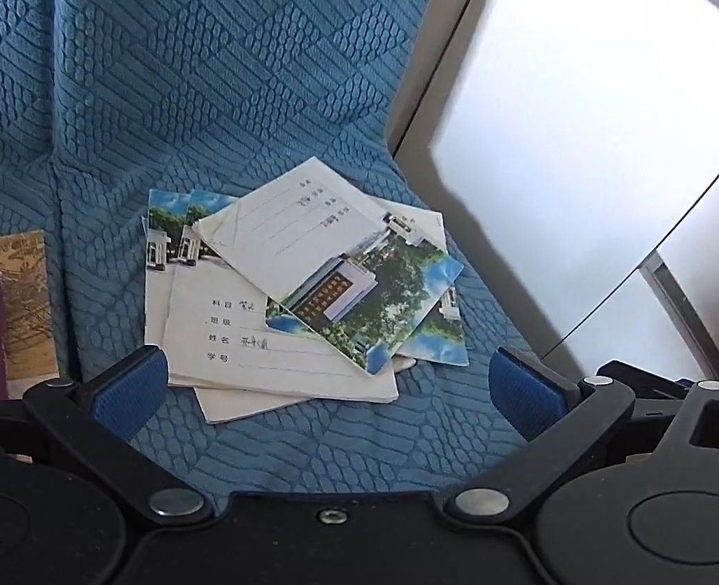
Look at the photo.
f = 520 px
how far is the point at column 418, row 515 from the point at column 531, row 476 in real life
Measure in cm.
1.8 centimetres

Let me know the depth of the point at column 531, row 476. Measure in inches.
2.8 inches

